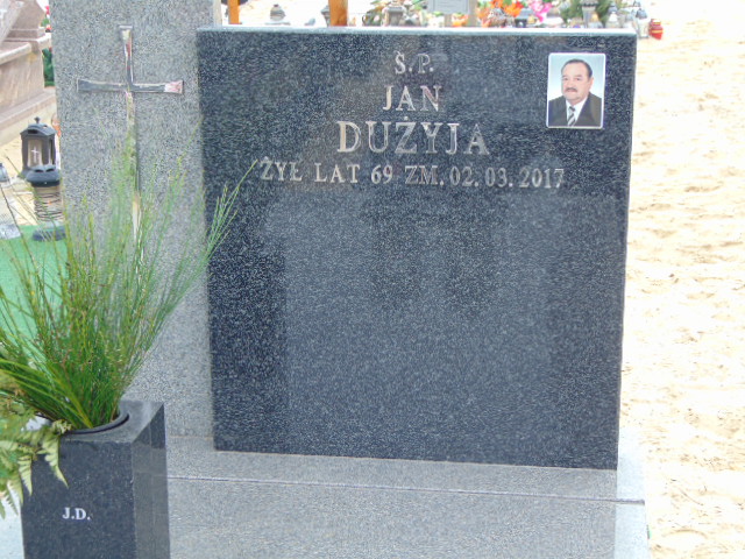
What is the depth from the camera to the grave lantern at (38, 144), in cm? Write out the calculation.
Opposite edges: (38, 118), (21, 177)
Physical size parallel to the image plane ≈ 26.7 cm
Apparent size = √((38 − 21)² + (177 − 118)²) = 61 px
Focal length ≈ 1530 px
Distance from the camera = focal length × physical size / apparent size = 1530 × 26.7 / 61 = 669.7 cm
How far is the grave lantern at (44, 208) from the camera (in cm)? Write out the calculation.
Opposite edges: (41, 165), (47, 241)
Physical size parallel to the image plane ≈ 28.5 cm
Apparent size = √((47 − 41)² + (241 − 165)²) = 76 px
Distance from the camera = focal length × physical size / apparent size = 1530 × 28.5 / 76 = 573.8 cm
